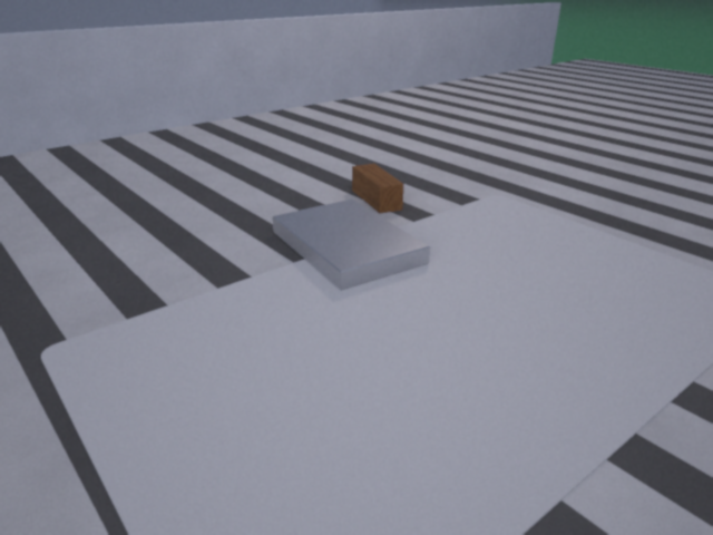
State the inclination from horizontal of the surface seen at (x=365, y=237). 0°.
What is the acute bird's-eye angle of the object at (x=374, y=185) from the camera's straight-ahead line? 23°.
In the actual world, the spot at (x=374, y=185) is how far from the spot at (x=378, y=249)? 10.9 cm.
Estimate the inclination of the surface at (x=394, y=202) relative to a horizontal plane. 90°.
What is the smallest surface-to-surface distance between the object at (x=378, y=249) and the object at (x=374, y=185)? 2.2 cm.
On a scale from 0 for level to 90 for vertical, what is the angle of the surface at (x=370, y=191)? 90°.
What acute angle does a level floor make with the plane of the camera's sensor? 62°.
